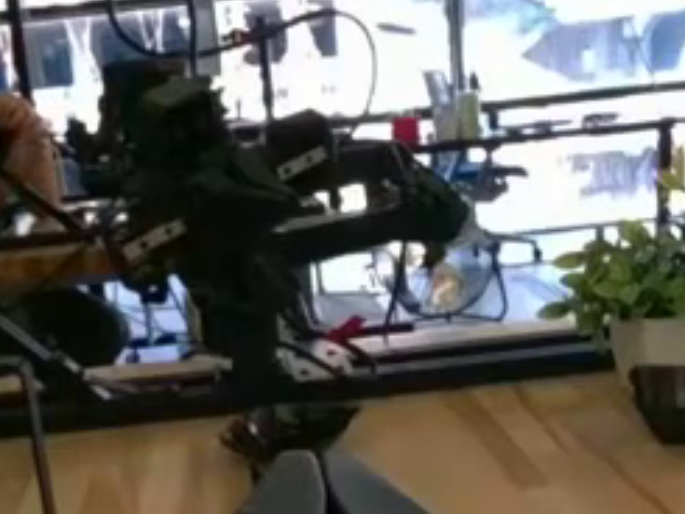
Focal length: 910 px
**Question:** Find the distance between the point at [216, 431] and the camera. A rough figure will do. Reply in plain English.
**Answer:** 72 cm.

**Question:** Find the depth of the point at [317, 487]. A rough figure will do. Reply in plain English.
**Answer:** 9 cm, roughly.

**Question:** Which of the point at [127, 484] and the point at [507, 185] is the camera farther from? Reply in plain English.
**Answer:** It would be the point at [507, 185].

**Question:** Is it the point at [57, 60] or the point at [680, 286] that's farther from the camera? Reply in plain English.
**Answer:** the point at [57, 60]

**Question:** Give me the range from the camera to the point at [222, 420]. A rough figure will do. Reply in plain English.
**Answer:** That's 74 cm.

**Question:** How far is the point at [680, 286] to the point at [507, 185]? A rough figure will do. Reply in plain English.
**Answer:** About 363 cm, straight-line.

